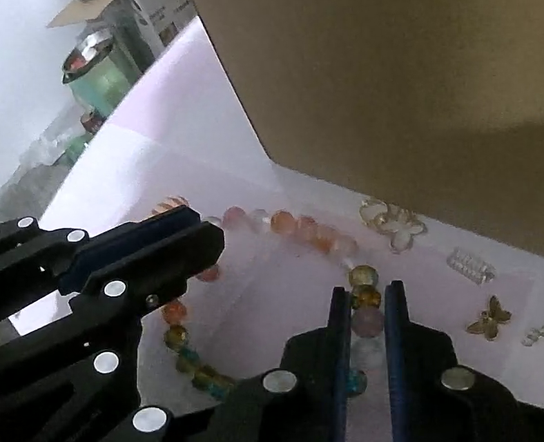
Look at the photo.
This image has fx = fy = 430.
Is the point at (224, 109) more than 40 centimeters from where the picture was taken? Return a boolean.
false
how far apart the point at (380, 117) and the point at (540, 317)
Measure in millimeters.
about 86 millimeters
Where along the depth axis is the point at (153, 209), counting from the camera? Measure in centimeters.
about 21.3 centimeters
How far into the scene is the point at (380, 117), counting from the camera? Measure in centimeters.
about 13.0 centimeters
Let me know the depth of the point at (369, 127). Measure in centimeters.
about 13.8 centimeters
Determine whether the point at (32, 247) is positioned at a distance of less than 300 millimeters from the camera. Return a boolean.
true
